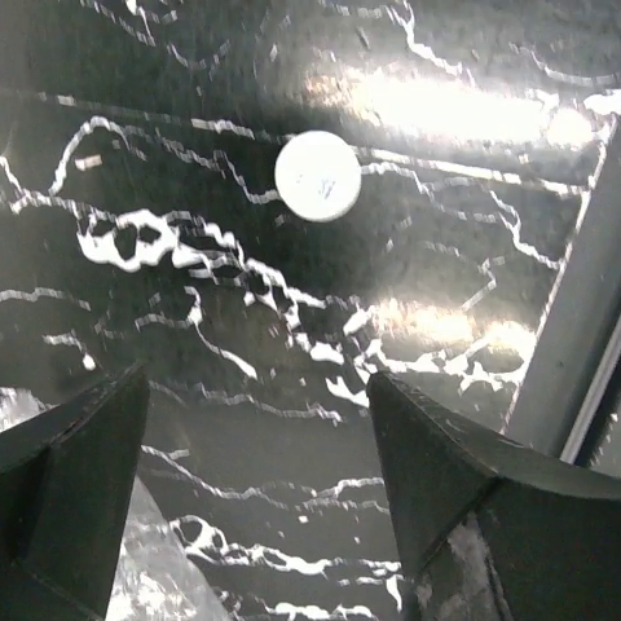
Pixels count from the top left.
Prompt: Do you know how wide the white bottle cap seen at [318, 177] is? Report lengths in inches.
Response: Best guess: 1.3in.

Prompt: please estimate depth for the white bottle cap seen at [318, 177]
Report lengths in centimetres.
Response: Depth: 20.1cm.

